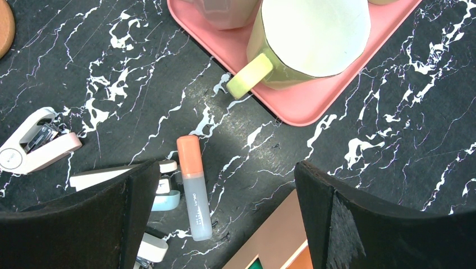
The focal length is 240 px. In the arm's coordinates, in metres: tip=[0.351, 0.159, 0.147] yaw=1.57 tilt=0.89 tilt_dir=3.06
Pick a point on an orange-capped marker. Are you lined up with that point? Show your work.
Orange-capped marker: at (193, 185)
Spot straight below the gripper: (218, 153)
Error right in the picture ≈ -0.028 m
Error up in the picture ≈ -0.034 m
Picture right, in the arm's axes = (cos(yaw), sin(yaw)) = (cos(1.57), sin(1.57)) = (0.001, 1.000)
Picture up, in the arm's axes = (-sin(yaw), cos(yaw)) = (-1.000, 0.001)
Move = error right × picture right + error up × picture up = -0.028 × (0.001, 1.000) + (-0.034) × (-1.000, 0.001) = (0.034, -0.028) m
New position = tip + move = (0.351, 0.159) + (0.034, -0.028) = (0.385, 0.131) m
Distance to move = √(0.034² + (-0.028)²) = 0.044 m
Lined up (within 0.02 m)? 0.044 ≥ 0.02, so no
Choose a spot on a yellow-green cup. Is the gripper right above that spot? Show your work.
Yellow-green cup: at (314, 39)
Spot straight below the gripper: (218, 153)
Error right in the picture ≈ 0.064 m
Error up in the picture ≈ 0.087 m
Picture right, in the arm's axes = (cos(yaw), sin(yaw)) = (cos(1.57), sin(1.57)) = (0.001, 1.000)
Picture up, in the arm's axes = (-sin(yaw), cos(yaw)) = (-1.000, 0.001)
Move = error right × picture right + error up × picture up = 0.064 × (0.001, 1.000) + 0.087 × (-1.000, 0.001) = (-0.087, 0.064) m
New position = tip + move = (0.351, 0.159) + (-0.087, 0.064) = (0.264, 0.223) m
Distance to move = √((-0.087)² + 0.064²) = 0.108 m
Lined up (within 0.02 m)? 0.108 ≥ 0.02, so no
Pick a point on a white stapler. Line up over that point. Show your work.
White stapler: at (34, 148)
Spot straight below the gripper: (218, 153)
Error right in the picture ≈ -0.183 m
Error up in the picture ≈ 0.009 m
Picture right, in the arm's axes = (cos(yaw), sin(yaw)) = (cos(1.57), sin(1.57)) = (0.001, 1.000)
Picture up, in the arm's axes = (-sin(yaw), cos(yaw)) = (-1.000, 0.001)
Move = error right × picture right + error up × picture up = -0.183 × (0.001, 1.000) + 0.009 × (-1.000, 0.001) = (-0.009, -0.183) m
New position = tip + move = (0.351, 0.159) + (-0.009, -0.183) = (0.342, -0.024) m
Distance to move = √((-0.009)² + (-0.183)²) = 0.183 m
Lined up already (within 0.02 m)? 0.183 ≥ 0.02, so no
